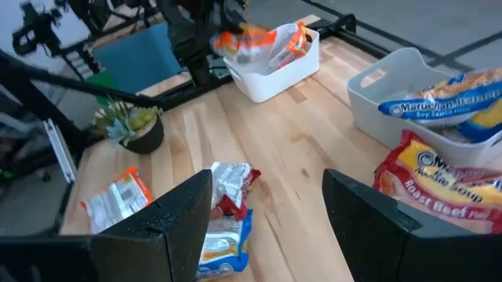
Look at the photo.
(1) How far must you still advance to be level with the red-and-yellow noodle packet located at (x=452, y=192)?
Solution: 4.6 inches.
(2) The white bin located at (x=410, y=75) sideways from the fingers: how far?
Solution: 10.3 inches right.
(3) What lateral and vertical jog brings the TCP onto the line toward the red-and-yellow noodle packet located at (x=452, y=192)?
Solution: 7.3 inches right, 3.0 inches down.
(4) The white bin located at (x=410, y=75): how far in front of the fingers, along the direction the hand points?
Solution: 13.6 inches.
